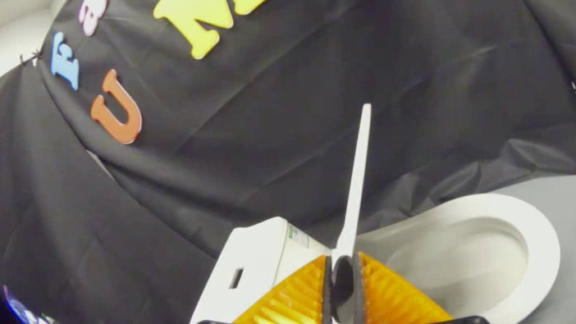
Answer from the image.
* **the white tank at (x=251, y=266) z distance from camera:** 499 millimetres.
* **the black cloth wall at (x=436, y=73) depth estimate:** 761 millimetres.
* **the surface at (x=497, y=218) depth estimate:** 325 millimetres.
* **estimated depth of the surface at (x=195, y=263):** 1285 millimetres.
